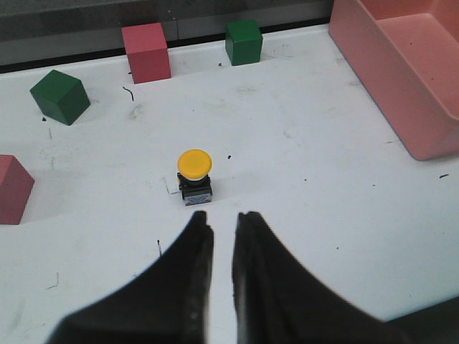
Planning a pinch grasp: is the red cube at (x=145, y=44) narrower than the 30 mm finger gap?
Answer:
no
